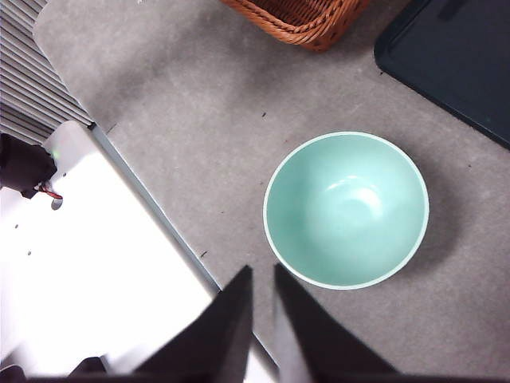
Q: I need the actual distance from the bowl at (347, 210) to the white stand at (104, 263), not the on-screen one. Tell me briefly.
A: approx 0.269 m
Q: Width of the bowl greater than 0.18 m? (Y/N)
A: N
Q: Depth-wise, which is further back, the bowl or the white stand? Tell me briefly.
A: That's the white stand.
